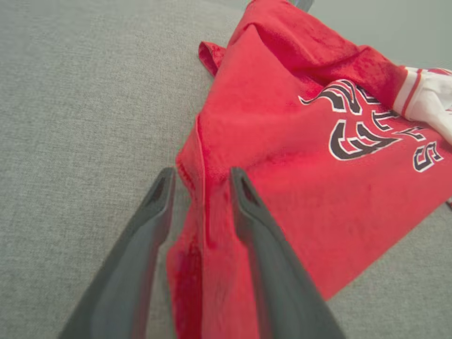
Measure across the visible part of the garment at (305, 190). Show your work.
Physical size ≈ 16.3 cm
Opposite edges: (214, 82), (368, 265)
Size in pixels = √((368 - 214)² + (265 - 82)²) = 239 px
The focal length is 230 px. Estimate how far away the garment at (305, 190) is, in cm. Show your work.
Depth = focal length · physical size / size in pixels = 230 · 16.3 / 239 = 15.7 cm
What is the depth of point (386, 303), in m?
0.144
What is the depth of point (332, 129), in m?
0.178
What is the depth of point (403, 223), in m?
0.170
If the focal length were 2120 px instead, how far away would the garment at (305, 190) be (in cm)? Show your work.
Depth = focal length · physical size / size in pixels = 2120 · 16.3 / 239 = 144.6 cm
